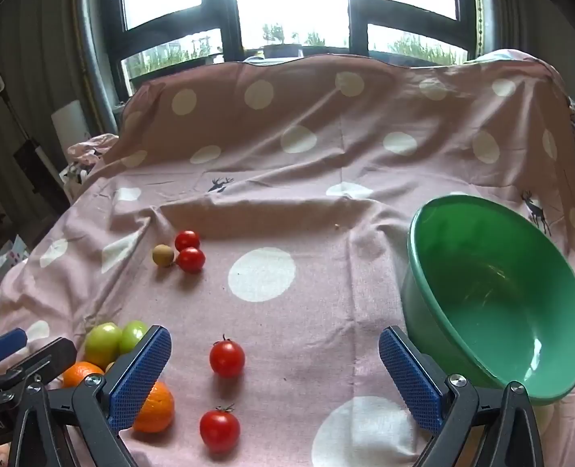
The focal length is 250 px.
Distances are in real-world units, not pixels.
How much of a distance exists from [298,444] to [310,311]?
0.11 meters

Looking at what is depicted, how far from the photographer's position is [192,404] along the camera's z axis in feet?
0.46

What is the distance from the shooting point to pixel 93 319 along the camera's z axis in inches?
6.75

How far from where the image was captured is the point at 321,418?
135 millimetres

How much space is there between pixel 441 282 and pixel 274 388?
0.20 m

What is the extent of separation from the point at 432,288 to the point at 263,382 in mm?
186

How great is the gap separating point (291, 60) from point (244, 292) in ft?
1.69

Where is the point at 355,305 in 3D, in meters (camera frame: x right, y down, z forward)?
(0.056, 0.057, 0.191)

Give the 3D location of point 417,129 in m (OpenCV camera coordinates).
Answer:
(0.275, -0.225, 0.444)

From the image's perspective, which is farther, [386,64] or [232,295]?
[386,64]

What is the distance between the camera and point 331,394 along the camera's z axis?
146mm

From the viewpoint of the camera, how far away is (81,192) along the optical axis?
1.175 feet

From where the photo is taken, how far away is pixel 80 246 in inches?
9.58

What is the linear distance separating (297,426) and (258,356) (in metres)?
0.06

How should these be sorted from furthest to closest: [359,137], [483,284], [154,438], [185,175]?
[359,137]
[185,175]
[483,284]
[154,438]

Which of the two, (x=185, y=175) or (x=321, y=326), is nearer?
(x=321, y=326)

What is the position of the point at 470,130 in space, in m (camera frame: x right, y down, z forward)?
(0.402, -0.237, 0.405)

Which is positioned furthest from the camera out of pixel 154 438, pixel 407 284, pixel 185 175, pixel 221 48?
pixel 221 48

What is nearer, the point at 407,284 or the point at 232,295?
the point at 407,284

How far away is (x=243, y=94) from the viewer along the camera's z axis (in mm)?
482

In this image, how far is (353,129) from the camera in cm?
44.7

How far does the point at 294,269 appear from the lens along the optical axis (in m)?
0.24

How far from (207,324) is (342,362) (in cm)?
11.6
